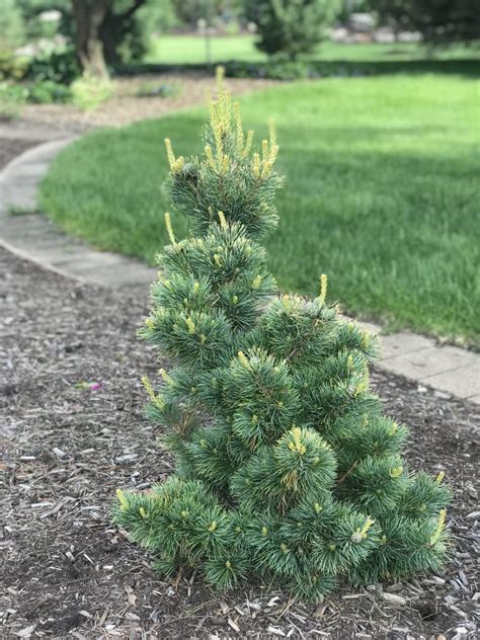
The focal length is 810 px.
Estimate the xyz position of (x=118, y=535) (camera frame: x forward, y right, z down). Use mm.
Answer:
(2404, -360, 640)

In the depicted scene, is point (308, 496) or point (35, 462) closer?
point (308, 496)

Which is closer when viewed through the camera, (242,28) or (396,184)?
(396,184)

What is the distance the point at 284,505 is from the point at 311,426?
215 mm

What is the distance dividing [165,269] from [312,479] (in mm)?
683

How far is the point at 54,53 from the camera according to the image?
55.5 ft

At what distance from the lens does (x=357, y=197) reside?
21.9 feet

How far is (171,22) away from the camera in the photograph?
3509cm

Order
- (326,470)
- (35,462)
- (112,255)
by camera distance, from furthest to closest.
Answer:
(112,255)
(35,462)
(326,470)

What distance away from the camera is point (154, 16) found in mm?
24828

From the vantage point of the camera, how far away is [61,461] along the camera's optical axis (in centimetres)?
285

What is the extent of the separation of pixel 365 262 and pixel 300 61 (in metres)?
15.8

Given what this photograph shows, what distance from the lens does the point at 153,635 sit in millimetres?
2008

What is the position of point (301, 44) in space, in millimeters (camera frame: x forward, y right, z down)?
(19891, 1508, -6793)

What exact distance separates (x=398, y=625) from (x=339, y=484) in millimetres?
378

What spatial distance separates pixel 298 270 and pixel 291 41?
16.4 meters

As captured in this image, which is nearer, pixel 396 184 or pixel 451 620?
pixel 451 620

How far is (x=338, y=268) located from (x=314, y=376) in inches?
115

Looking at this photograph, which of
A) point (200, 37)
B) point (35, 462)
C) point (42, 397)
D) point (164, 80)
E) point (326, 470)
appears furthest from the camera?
point (200, 37)

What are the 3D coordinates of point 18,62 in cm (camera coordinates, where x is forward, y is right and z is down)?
(1552, -425, -495)

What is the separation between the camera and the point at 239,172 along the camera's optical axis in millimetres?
2150

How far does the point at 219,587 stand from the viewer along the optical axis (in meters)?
2.08

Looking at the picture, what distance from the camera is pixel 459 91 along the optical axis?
44.7 ft
